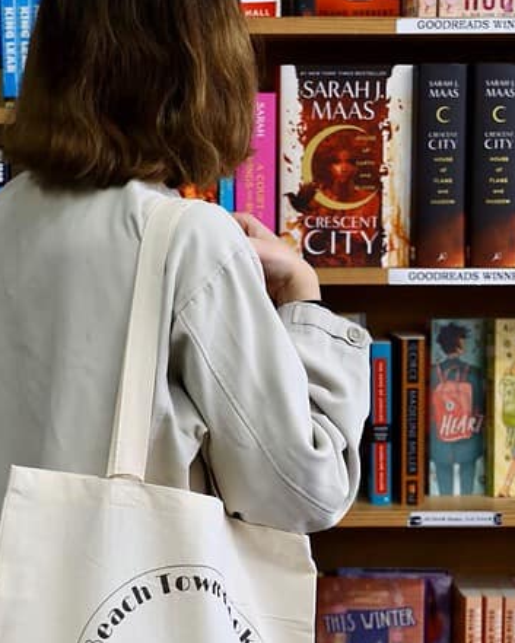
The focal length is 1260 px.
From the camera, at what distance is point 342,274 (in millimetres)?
2036

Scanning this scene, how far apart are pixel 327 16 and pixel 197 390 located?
3.51 ft

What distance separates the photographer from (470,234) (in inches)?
81.5

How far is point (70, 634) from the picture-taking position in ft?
3.60

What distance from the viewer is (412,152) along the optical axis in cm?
207

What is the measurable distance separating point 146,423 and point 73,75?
13.8 inches

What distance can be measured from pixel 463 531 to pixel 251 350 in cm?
134

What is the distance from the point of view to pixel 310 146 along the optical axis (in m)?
2.06

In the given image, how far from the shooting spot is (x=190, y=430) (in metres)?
1.18

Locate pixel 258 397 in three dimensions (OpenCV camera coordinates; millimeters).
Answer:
(1, 70, 1161)

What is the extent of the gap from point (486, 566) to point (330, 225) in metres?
0.77

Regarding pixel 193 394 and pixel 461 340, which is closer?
pixel 193 394

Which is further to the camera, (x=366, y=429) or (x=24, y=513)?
(x=366, y=429)

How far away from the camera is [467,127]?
206cm

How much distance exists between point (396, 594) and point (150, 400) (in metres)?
1.16

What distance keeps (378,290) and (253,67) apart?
1.09 metres

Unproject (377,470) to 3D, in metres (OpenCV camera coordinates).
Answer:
(0.20, 0.25, 2.11)

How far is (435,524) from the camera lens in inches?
80.6

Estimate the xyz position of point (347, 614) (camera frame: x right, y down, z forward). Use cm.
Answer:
(16, 50, 215)

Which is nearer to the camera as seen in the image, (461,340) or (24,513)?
(24,513)

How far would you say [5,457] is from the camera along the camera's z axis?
1.23 meters
